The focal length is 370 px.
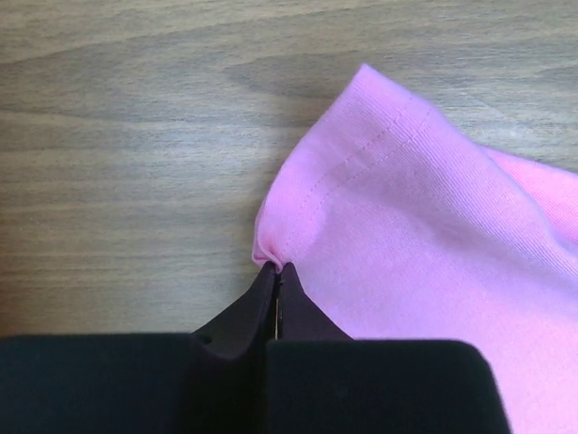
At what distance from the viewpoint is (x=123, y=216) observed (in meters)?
0.149

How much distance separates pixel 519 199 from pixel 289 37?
9.9cm

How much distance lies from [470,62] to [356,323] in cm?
10.9

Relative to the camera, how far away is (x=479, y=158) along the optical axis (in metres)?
0.124

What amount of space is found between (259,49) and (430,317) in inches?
4.90

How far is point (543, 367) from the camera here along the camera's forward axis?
0.510 ft

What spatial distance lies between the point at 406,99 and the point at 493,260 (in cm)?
7.2

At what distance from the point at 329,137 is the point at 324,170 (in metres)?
0.012

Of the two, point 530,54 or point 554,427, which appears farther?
point 554,427

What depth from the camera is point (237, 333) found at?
78mm

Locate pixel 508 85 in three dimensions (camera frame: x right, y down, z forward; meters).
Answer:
(0.080, -0.048, 0.132)

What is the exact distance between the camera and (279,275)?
0.420 feet

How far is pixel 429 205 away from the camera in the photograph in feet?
0.437

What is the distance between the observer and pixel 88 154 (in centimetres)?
14.3

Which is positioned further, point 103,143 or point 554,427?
point 554,427

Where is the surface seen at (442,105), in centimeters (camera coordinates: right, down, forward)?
(5.6, -4.1, 13.5)

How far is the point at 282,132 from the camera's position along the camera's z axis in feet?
0.455

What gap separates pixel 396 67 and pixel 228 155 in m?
0.069

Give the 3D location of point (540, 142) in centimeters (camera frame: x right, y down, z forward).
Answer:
(9.5, -2.8, 13.7)

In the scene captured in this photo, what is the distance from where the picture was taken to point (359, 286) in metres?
0.149
